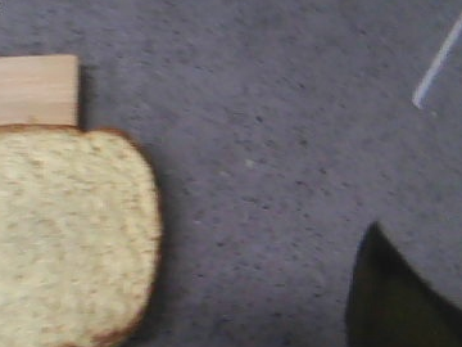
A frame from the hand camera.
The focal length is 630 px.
81 millimeters forward along the gripper axis — would that still leave it short of the bread near (44, 213)? True or false?
=> True
Could you work out how far sideways the hand must move to line up with the bread near (44, 213)? Report lengths in mm. Digits only. Count left as positive.
=> 51
